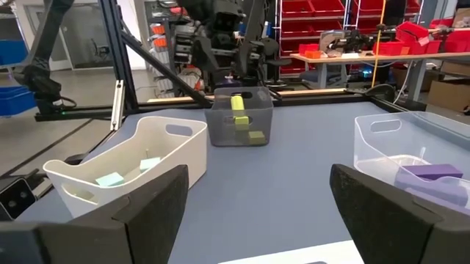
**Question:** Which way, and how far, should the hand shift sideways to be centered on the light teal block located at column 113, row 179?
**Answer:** Looks like 7.5 inches to the left.

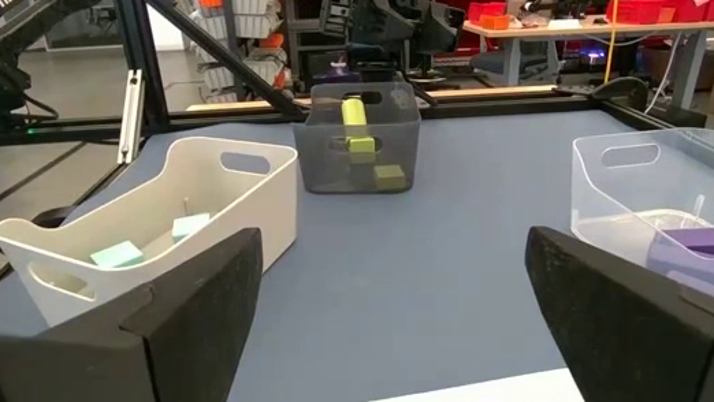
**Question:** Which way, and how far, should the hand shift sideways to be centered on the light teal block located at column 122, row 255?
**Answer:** Looks like 7.5 inches to the left.

